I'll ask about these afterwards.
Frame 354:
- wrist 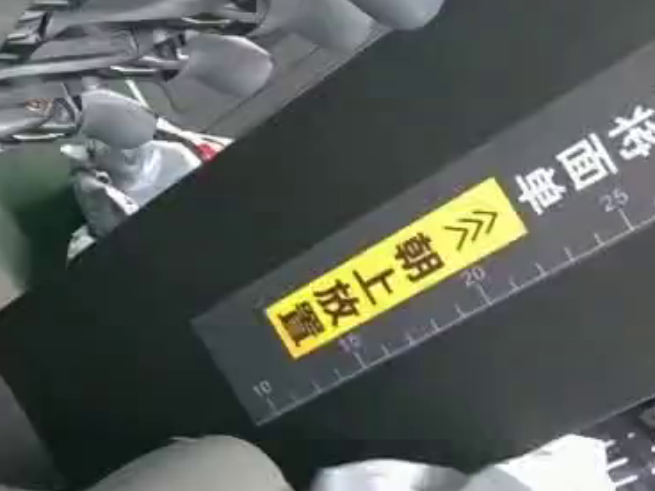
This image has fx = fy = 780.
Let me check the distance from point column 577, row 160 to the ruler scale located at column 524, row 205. 22 millimetres
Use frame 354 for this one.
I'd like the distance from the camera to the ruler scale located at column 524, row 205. 286 millimetres
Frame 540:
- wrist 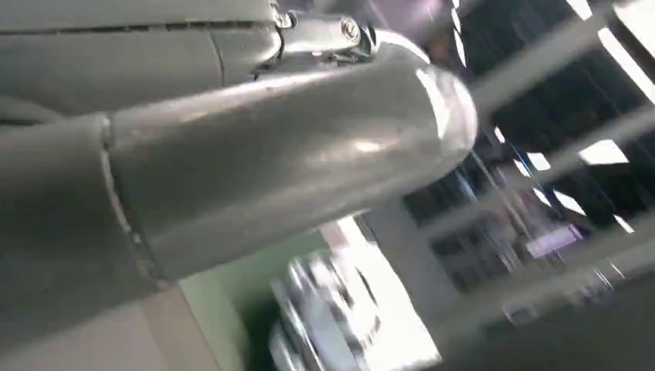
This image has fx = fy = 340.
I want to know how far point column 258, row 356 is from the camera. 434 millimetres
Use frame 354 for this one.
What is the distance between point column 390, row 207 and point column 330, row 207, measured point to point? 23 millimetres
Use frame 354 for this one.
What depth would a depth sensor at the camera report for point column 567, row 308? 289 millimetres
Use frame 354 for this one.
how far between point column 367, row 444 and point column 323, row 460 20 millimetres
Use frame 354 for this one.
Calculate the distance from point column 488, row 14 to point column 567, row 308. 106 millimetres
